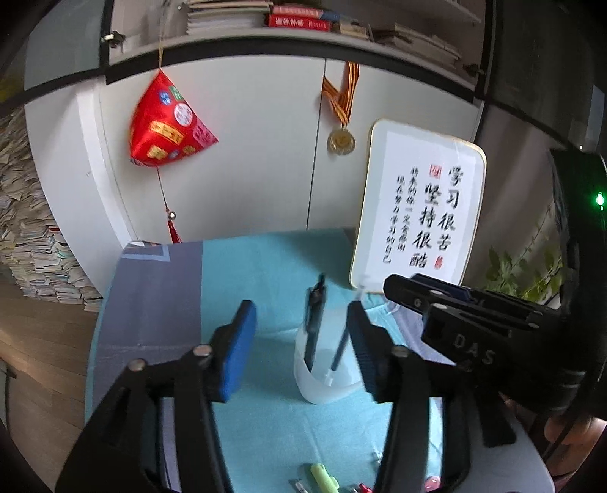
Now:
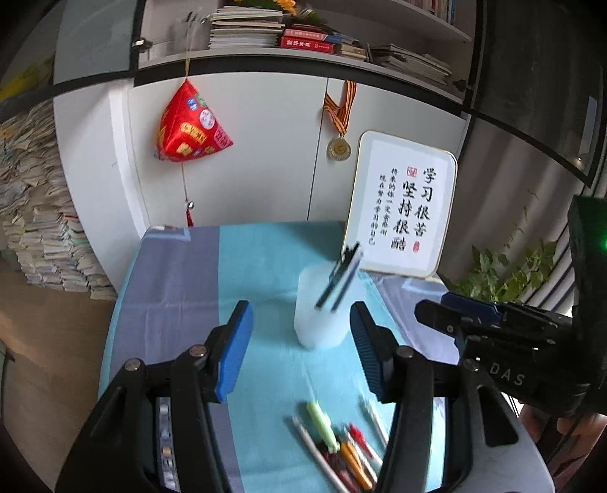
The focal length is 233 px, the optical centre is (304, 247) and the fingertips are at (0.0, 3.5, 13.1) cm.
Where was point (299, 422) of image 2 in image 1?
[303, 488]
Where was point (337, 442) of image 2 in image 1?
out of view
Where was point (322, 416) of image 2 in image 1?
[329, 479]
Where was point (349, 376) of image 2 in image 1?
[361, 430]
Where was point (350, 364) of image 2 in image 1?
[363, 416]
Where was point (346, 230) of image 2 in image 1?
[355, 245]
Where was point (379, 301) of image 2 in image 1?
[393, 329]
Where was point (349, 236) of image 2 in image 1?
[360, 252]
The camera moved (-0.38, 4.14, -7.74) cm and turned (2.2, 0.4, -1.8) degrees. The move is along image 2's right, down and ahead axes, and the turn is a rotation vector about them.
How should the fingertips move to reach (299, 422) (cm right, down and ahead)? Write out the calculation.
Match in image 1: (303, 488)
Lens distortion: too large to triangulate
Estimated depth: about 20.0 cm
Right of the camera: about -0.6 cm
Down from the camera: about 19.0 cm
From the fingertips = (right, down, depth) - fingertips = (-0.6, 19.0, 20.0) - (0.0, 3.5, 13.1) = (-0.6, 15.5, 6.9) cm
Would closing now pinch that exact spot? no
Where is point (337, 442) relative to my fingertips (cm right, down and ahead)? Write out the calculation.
Match in image 1: out of view, so can't triangulate
Estimated depth: about 17.9 cm
Right of the camera: about 3.4 cm
Down from the camera: about 20.5 cm
From the fingertips = (right, down, depth) - fingertips = (3.4, 20.5, 17.9) - (0.0, 3.5, 13.1) = (3.4, 17.0, 4.8) cm
Would closing now pinch that exact spot? no
